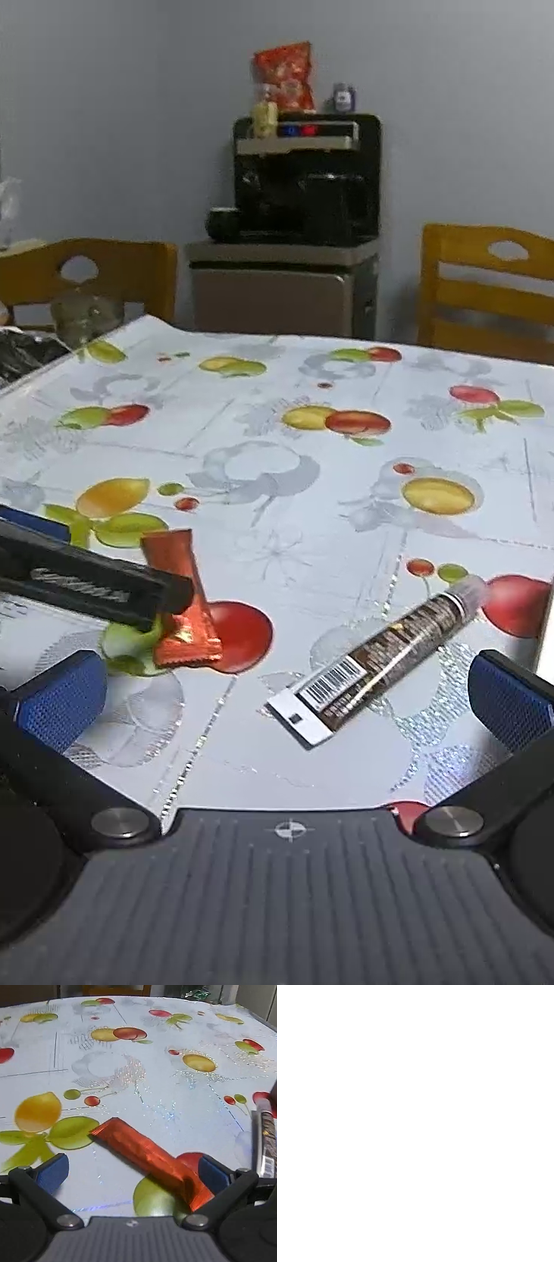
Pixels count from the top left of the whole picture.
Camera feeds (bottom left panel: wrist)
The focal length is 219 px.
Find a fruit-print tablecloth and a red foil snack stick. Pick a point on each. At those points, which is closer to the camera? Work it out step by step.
Fruit-print tablecloth: pixel (116, 1072), depth ≈ 28.5 cm
Red foil snack stick: pixel (145, 1152), depth ≈ 18.0 cm
Compare the depths: 18.0 < 28.5
Closer: red foil snack stick
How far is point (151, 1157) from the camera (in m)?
0.18
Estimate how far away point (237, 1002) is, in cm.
231.5
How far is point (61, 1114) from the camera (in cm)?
22.0
